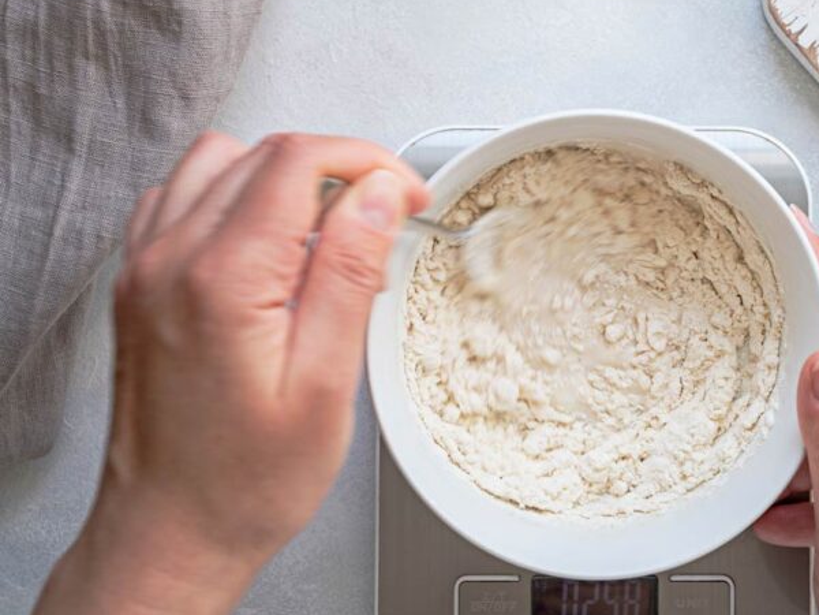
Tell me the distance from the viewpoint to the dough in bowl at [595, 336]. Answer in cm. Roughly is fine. It's about 78 cm away.
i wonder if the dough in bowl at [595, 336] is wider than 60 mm Yes.
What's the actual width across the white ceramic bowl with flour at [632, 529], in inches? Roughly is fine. I'd estimate 6 in.
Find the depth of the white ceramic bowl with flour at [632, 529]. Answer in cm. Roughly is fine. 74 cm from the camera.
